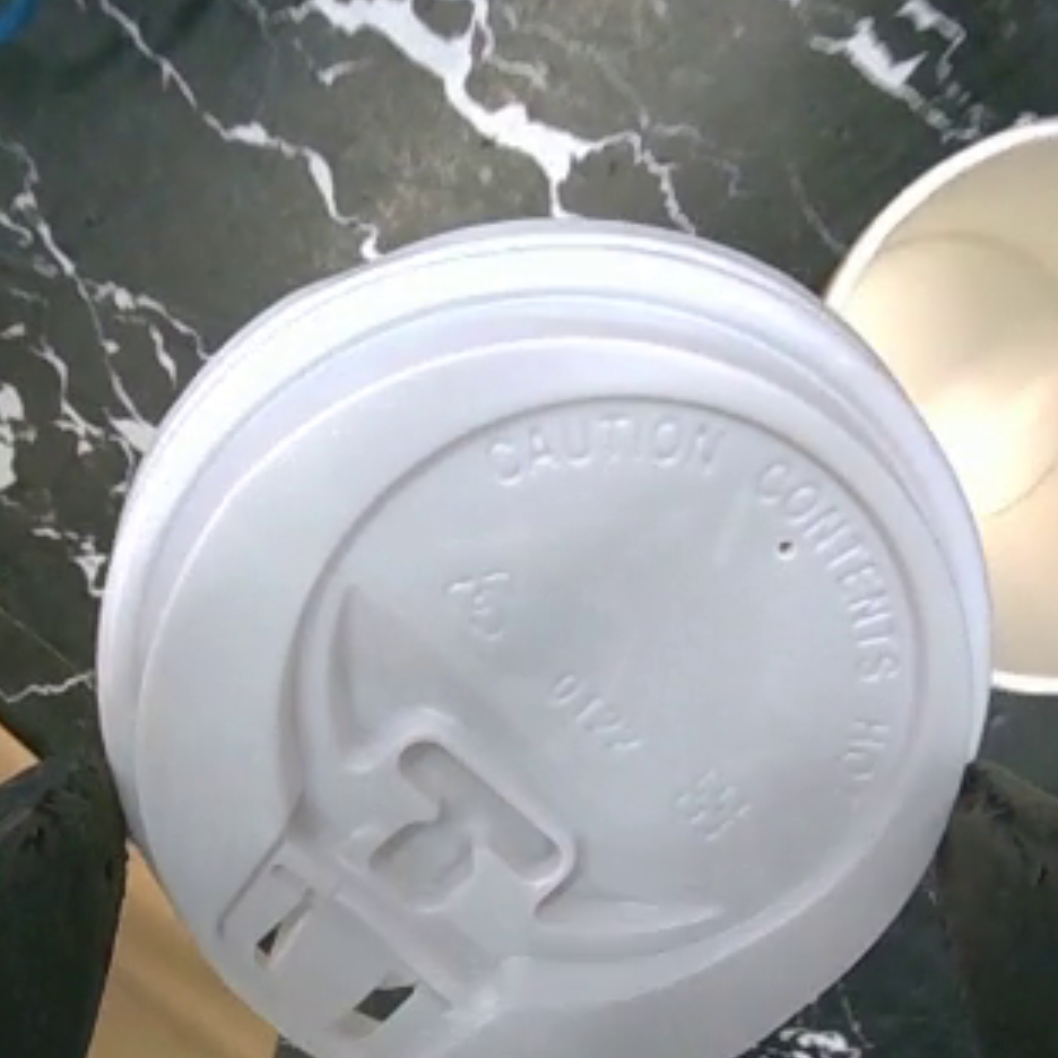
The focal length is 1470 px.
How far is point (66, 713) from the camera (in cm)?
33.0
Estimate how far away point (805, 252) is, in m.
0.309
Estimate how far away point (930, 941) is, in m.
0.342
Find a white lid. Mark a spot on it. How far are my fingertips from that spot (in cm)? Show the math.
Where the fingertips would meet: pixel (526, 782), depth ≈ 14.9 cm
White lid: pixel (540, 629), depth ≈ 12.8 cm
Forward = object depth - fingertip depth = 12.8 - 14.9 = -2.1 cm
Right of the fingertips ≈ 0.2 cm
Down from the fingertips ≈ -1.6 cm
Total distance = sqrt(forward^2 + right^2 + down^2) = sqrt((-2.1)^2 + 0.2^2 + (-1.6)^2) = 2.6 cm
